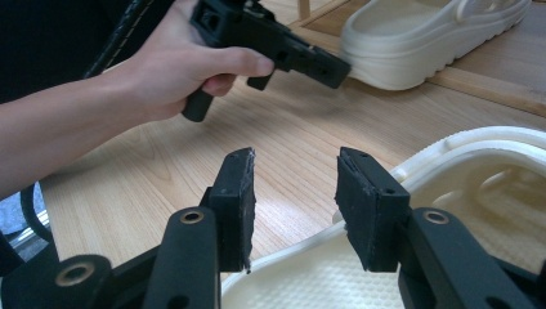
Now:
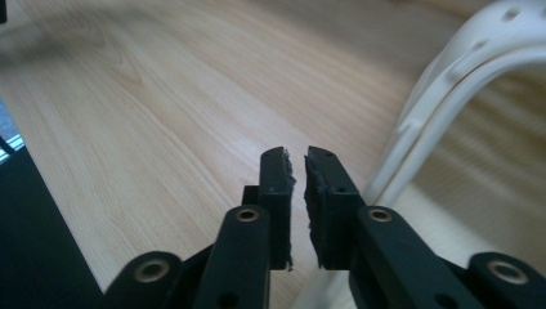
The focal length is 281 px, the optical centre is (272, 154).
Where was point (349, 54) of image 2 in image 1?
[381, 146]
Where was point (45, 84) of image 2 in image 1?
[83, 181]
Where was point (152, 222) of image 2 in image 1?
out of view
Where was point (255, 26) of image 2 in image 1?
[282, 117]
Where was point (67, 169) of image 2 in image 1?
hidden
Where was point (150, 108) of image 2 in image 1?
[178, 209]
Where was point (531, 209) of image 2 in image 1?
out of view
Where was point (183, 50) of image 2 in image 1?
[212, 145]
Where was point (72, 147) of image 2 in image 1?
[100, 253]
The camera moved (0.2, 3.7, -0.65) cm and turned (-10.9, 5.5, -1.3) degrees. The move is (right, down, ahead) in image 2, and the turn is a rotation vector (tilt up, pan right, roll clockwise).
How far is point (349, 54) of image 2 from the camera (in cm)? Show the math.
Same point in image 1: (381, 146)
Lens distortion: small
Corrected for the turn = (381, 146) rotated by (10.9, -5.5, 1.3) degrees = (354, 95)
Disparity in y = 95 - 54 = 41 px
Pixels from centre = 95 - 154 = -59 px
Depth = (focal length × move down - pixels from centre × move ahead) / disparity = (281 × 3.7 - (-59) × (-0.65)) / 41 = (1039.7 - 38.35) / 41 = 1001.35 / 41 = 24.4 cm
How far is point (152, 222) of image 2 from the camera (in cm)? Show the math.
Same point in image 1: out of view, so can't triangulate
Depth by eye ≈ 17.5 cm
